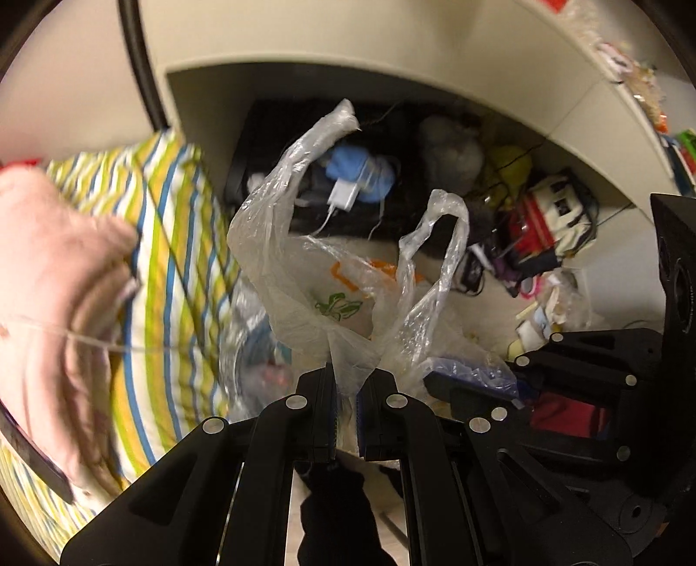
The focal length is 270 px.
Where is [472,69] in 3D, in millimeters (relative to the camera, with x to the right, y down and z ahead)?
(153, -258, 219)

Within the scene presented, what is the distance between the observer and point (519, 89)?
0.748 feet

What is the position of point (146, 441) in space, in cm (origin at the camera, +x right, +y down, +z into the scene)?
(-24.2, 19.4, 21.2)

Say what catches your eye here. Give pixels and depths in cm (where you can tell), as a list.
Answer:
- striped yellow-blue cloth (173, 270): 30.0 cm
- clear plastic bag (339, 278)
- desk (391, 60): 22.3 cm

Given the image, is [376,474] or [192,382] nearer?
[192,382]

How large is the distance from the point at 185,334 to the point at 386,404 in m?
0.335

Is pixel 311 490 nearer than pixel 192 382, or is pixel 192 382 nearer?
pixel 192 382

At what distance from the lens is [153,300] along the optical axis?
270mm

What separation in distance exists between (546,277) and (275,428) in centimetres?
123.1

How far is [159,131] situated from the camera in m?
0.329

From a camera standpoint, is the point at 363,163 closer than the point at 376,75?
Yes

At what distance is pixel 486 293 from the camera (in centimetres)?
87.1

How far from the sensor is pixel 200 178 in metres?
0.385

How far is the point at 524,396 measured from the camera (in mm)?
94

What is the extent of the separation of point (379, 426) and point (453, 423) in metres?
0.023

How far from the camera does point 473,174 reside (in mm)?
699

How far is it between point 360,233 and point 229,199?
376mm

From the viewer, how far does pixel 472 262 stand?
866mm
